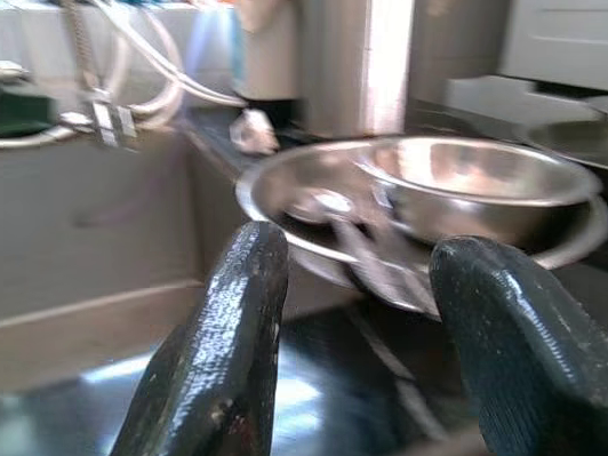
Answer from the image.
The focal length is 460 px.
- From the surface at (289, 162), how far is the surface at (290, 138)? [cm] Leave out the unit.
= 17.3
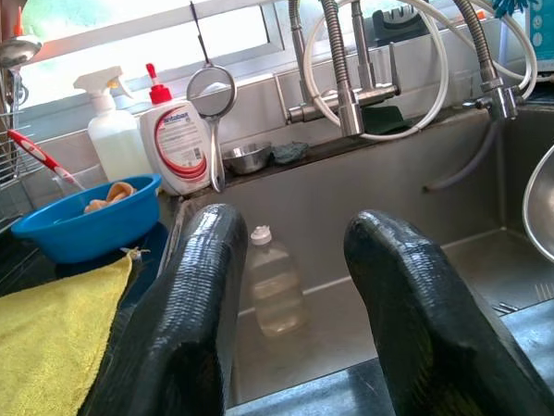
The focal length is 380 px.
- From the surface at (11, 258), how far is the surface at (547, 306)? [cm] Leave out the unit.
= 54.5
